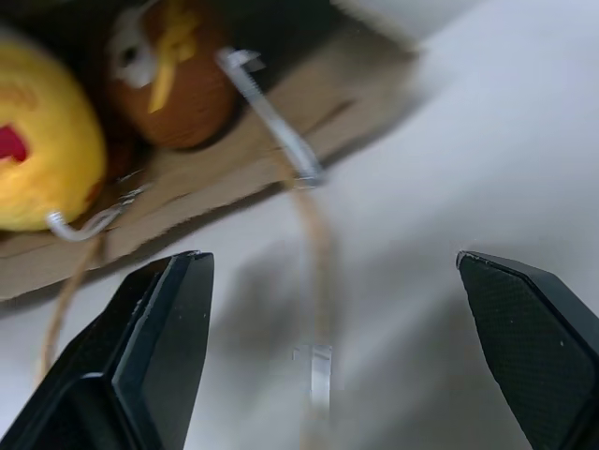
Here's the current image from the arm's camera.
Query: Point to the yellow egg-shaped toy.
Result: (46, 156)
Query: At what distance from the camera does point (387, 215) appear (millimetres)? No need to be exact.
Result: ~120 mm.
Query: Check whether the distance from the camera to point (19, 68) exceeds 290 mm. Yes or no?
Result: No.
